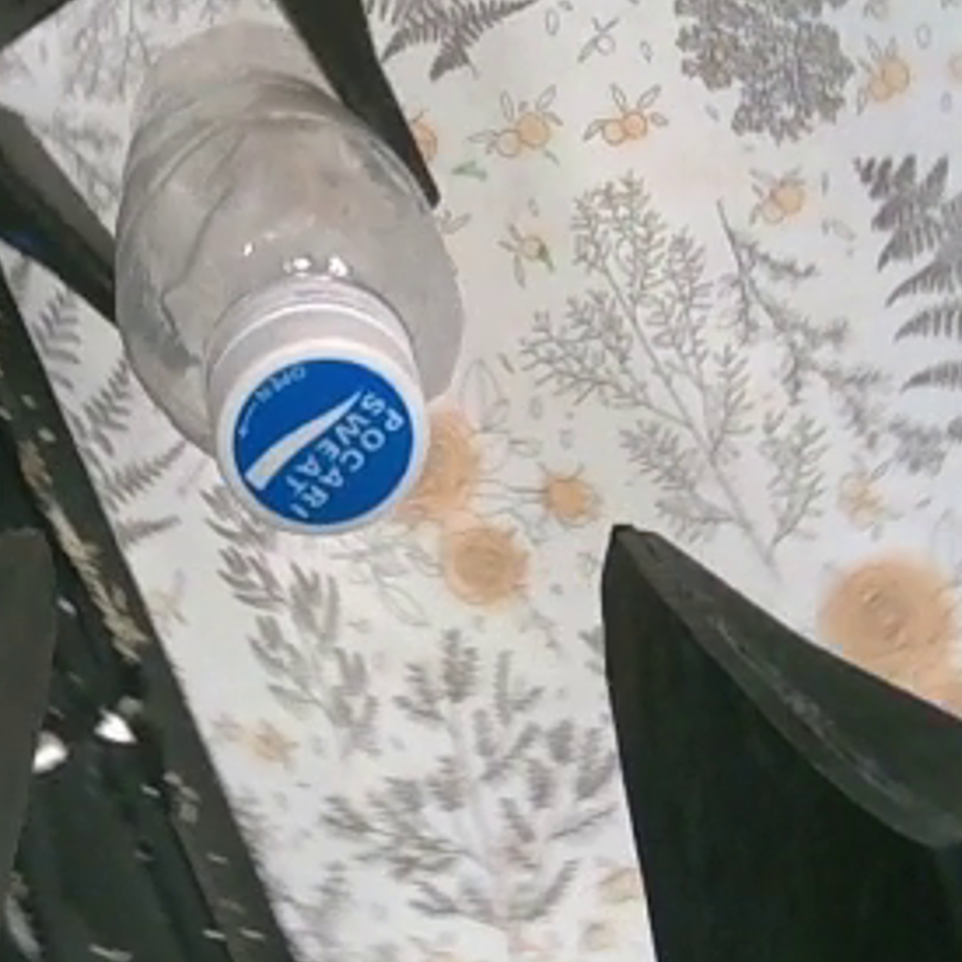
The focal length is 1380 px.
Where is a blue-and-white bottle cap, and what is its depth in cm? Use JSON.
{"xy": [313, 365], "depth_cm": 18.1}
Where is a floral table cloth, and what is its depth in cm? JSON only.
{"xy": [785, 162], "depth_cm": 49.3}
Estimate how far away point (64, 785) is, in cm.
48.8
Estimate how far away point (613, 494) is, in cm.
48.5
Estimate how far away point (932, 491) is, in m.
0.481
